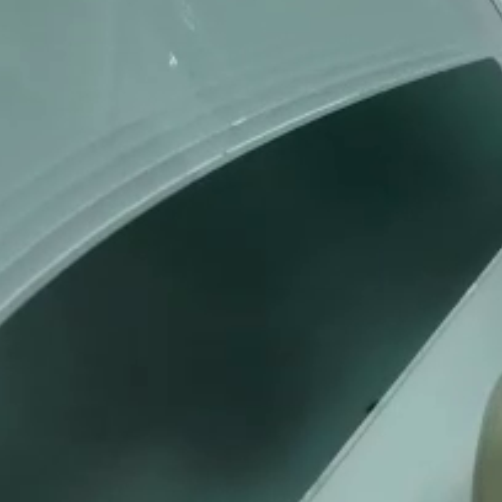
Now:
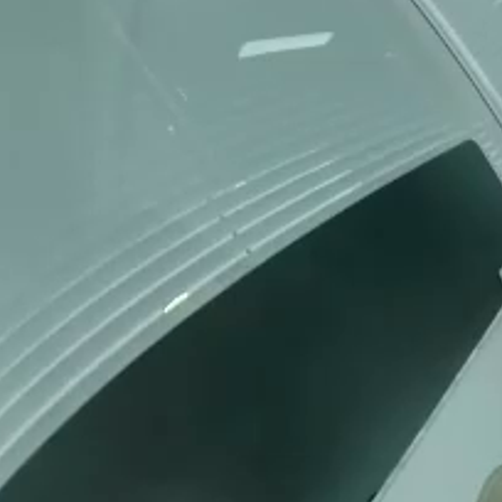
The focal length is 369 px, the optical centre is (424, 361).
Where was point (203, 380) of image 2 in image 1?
[191, 265]
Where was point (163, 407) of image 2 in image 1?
[145, 291]
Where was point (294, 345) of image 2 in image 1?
[293, 238]
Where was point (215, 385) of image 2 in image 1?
[204, 271]
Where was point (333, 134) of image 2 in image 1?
[346, 36]
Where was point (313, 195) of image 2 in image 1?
[322, 93]
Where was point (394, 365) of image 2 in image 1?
[401, 273]
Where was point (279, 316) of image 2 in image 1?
[279, 206]
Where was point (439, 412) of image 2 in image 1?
[445, 330]
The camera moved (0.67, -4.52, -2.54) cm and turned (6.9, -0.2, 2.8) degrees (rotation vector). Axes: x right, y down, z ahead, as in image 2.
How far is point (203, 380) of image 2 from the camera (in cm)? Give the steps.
Match in image 1: (191, 265)
Lens distortion: too large to triangulate
Estimated depth ≈ 26.1 cm
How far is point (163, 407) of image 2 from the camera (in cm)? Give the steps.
Match in image 1: (145, 291)
Lens distortion: too large to triangulate
Estimated depth ≈ 23.8 cm
